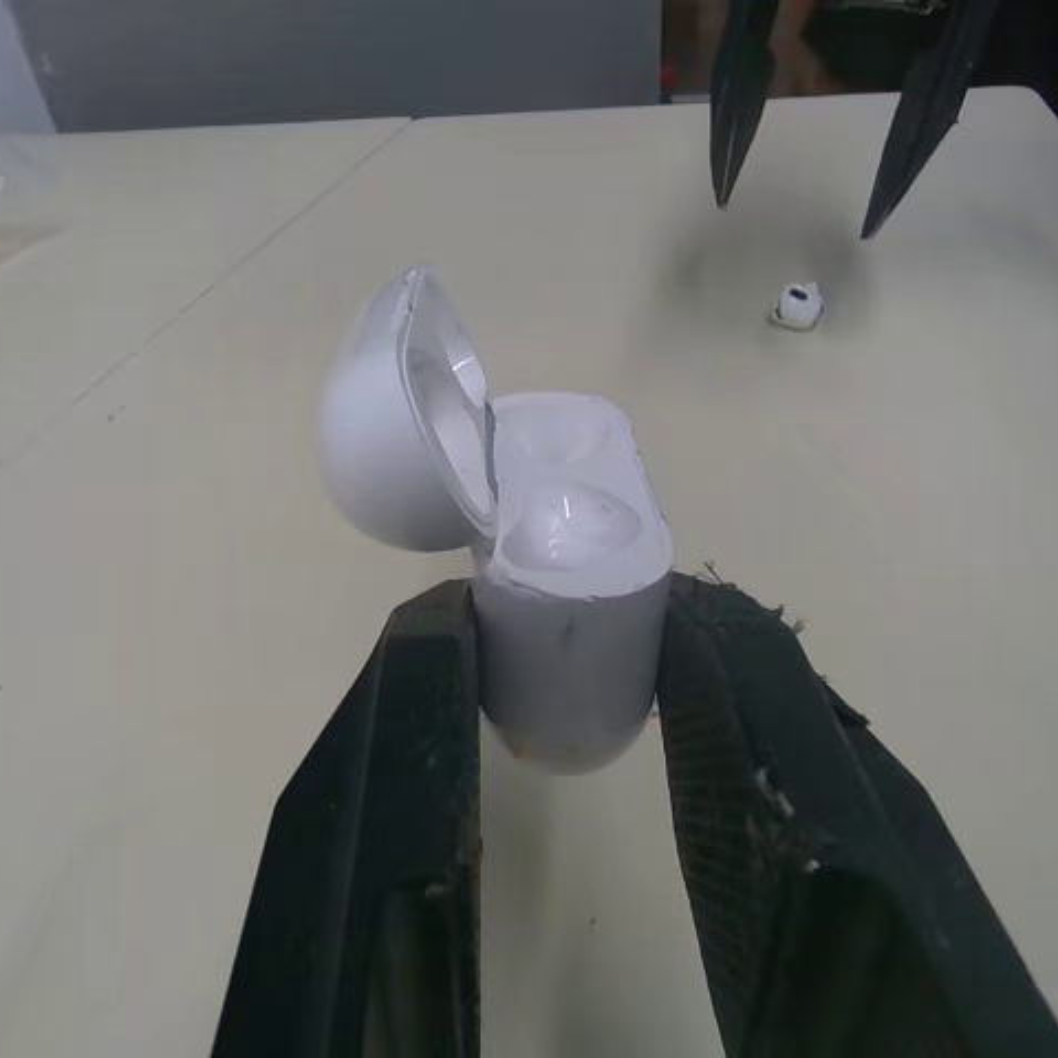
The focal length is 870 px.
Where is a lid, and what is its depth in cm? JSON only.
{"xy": [404, 417], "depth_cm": 8.3}
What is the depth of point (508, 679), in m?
0.088
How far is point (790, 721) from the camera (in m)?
0.067
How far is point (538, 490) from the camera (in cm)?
9.1
